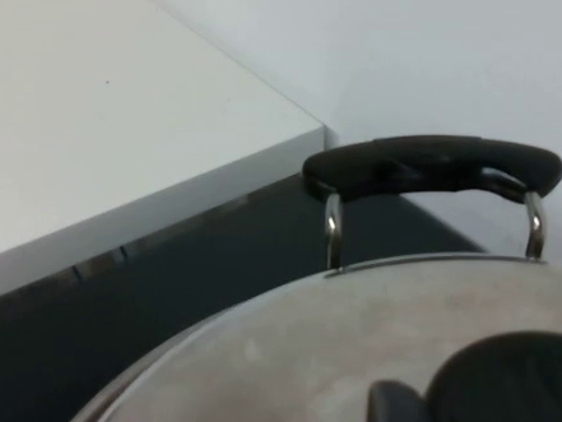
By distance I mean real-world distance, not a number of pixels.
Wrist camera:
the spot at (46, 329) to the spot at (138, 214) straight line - 11.7 cm
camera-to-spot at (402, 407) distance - 10.4 cm
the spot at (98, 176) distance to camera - 54.2 cm
